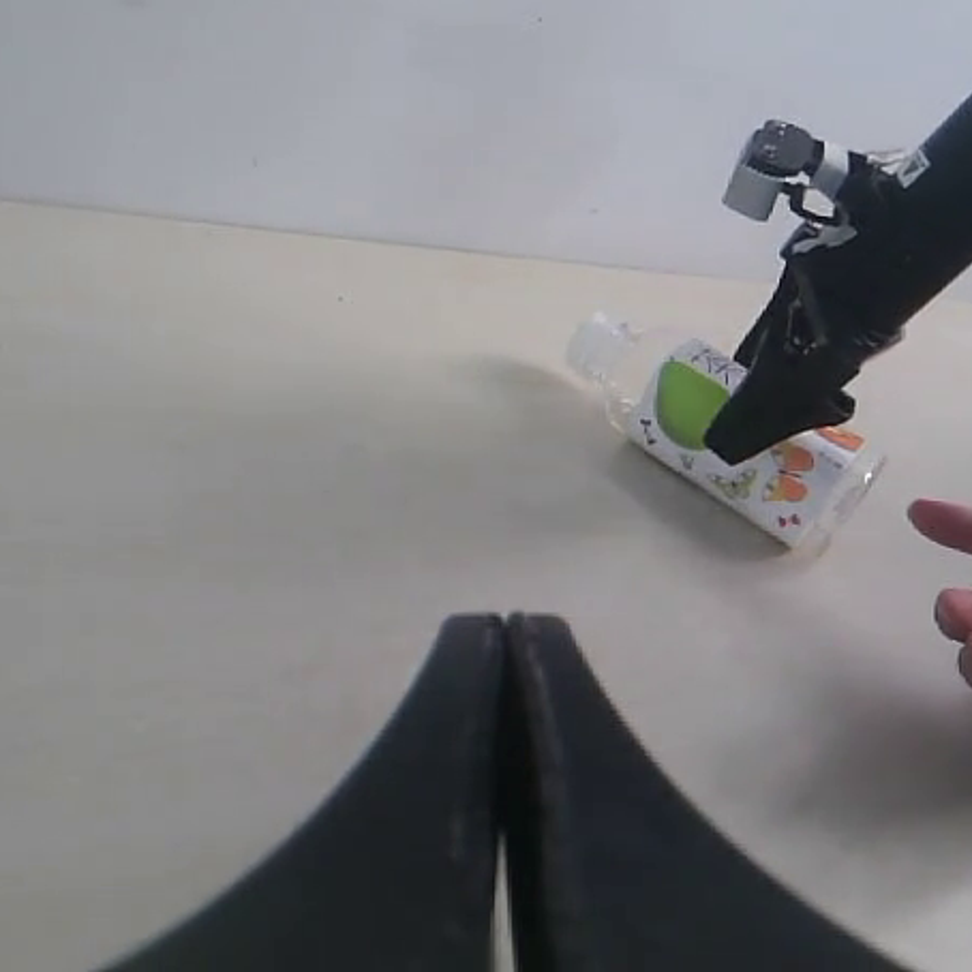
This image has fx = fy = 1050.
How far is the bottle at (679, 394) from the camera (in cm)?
61.0
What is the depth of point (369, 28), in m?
0.609
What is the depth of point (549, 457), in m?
0.564
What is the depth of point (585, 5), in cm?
65.0
